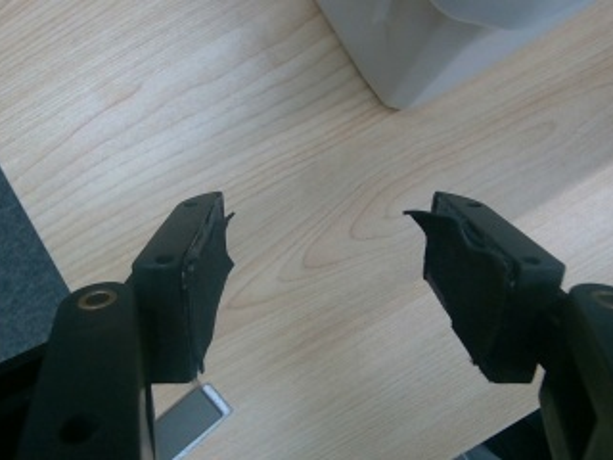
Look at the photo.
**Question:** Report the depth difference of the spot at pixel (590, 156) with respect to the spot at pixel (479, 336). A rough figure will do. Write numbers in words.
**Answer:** six inches

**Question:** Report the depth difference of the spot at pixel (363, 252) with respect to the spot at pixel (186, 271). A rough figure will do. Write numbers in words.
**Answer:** six inches

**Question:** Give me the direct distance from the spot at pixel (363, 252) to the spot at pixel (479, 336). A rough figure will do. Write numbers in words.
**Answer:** five inches

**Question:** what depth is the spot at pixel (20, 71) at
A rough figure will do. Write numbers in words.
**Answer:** nine inches

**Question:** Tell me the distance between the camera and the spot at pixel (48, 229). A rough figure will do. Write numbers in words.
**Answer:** nine inches

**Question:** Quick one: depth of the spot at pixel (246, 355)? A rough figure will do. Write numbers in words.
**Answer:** nine inches

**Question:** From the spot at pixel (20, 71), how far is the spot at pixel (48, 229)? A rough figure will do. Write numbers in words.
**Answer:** three inches

